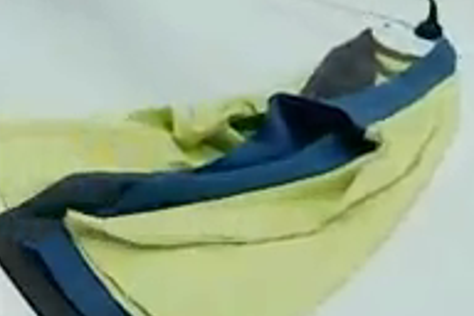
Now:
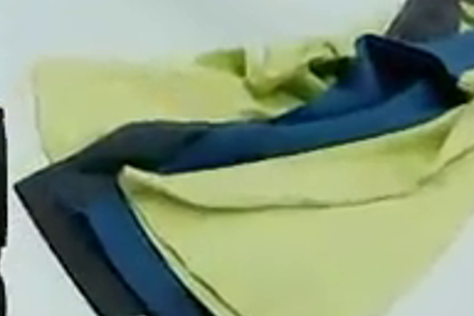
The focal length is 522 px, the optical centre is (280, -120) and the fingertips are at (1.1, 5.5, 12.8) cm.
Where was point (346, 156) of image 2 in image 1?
[261, 200]
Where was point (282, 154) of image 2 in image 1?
[205, 199]
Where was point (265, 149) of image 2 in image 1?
[190, 195]
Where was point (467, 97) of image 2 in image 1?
[374, 146]
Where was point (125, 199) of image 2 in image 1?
[70, 237]
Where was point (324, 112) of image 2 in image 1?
[242, 162]
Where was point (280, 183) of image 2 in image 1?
[202, 224]
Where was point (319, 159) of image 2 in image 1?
[237, 203]
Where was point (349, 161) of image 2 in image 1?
[263, 205]
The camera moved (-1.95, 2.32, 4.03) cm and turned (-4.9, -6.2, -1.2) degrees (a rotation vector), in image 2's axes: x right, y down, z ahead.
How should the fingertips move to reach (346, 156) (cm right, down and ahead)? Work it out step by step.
Match in image 1: (261, 200)
Lens distortion: too large to triangulate
Estimated depth ≈ 24.4 cm
Right of the camera ≈ 3.5 cm
Down from the camera ≈ 14.5 cm
Offset = (right, down, depth) - fingertips = (3.5, 14.5, 24.4) - (1.1, 5.5, 12.8) = (2.4, 9.0, 11.6) cm
Between the fingers? no
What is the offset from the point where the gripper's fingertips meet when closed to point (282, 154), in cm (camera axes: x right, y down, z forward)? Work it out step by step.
Match in image 1: (205, 199)
Lens distortion: too large to triangulate
Estimated depth ≈ 23.9 cm
Right of the camera ≈ 0.1 cm
Down from the camera ≈ 13.9 cm
Offset = (right, down, depth) - fingertips = (0.1, 13.9, 23.9) - (1.1, 5.5, 12.8) = (-1.0, 8.4, 11.1) cm
Between the fingers? no
